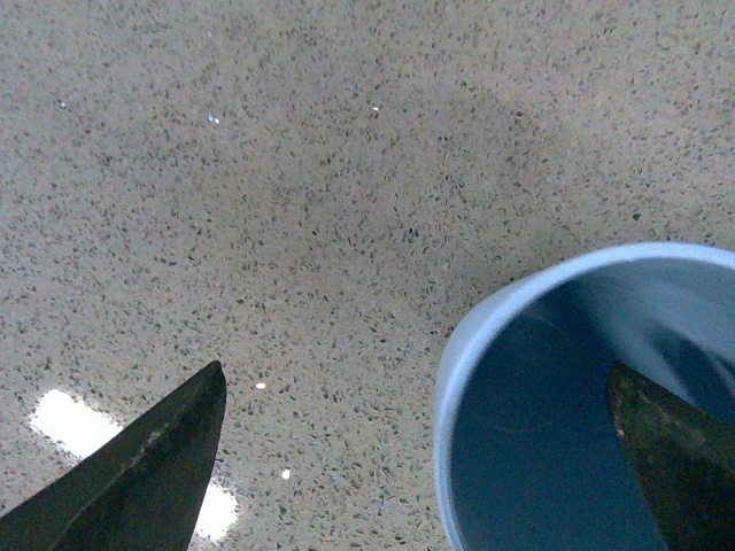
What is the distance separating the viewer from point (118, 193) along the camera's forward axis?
0.699 feet

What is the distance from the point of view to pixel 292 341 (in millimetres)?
193

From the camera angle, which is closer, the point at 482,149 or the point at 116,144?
the point at 482,149

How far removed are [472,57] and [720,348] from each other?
0.157 m

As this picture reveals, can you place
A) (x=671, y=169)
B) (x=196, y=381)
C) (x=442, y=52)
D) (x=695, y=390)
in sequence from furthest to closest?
1. (x=442, y=52)
2. (x=671, y=169)
3. (x=695, y=390)
4. (x=196, y=381)

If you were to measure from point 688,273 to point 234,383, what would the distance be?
16.4 cm

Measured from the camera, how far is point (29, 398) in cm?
20.3

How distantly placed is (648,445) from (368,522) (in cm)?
12.4

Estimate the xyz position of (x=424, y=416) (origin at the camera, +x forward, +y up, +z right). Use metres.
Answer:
(0.182, -0.053, 0.023)

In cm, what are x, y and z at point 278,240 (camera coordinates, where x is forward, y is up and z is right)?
(20.0, 1.8, -3.9)

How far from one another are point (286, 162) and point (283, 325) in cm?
7.3

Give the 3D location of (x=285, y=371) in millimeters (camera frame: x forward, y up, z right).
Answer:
(192, -37, -34)

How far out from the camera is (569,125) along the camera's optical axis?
7.67 inches

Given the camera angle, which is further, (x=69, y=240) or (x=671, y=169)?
(x=69, y=240)

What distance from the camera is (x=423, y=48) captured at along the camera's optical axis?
208 millimetres

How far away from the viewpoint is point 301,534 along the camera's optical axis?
0.594 feet

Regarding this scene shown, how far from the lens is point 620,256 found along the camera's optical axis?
0.094 metres

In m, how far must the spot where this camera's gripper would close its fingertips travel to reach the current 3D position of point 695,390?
0.080

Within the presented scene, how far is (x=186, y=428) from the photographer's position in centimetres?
8.1

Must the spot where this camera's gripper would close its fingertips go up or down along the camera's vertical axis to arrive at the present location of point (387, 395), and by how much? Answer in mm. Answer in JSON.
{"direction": "down", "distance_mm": 24}

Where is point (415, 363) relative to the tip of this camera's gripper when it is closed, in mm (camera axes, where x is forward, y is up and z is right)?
(84, -11, 11)

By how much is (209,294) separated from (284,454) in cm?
7.5

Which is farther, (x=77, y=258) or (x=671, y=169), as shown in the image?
(x=77, y=258)

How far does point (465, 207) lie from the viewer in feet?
0.637

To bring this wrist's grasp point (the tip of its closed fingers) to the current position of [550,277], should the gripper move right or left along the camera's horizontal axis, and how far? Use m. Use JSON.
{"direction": "right", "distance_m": 0.029}

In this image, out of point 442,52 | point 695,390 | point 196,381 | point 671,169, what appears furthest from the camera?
point 442,52

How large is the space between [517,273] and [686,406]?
10.7 cm
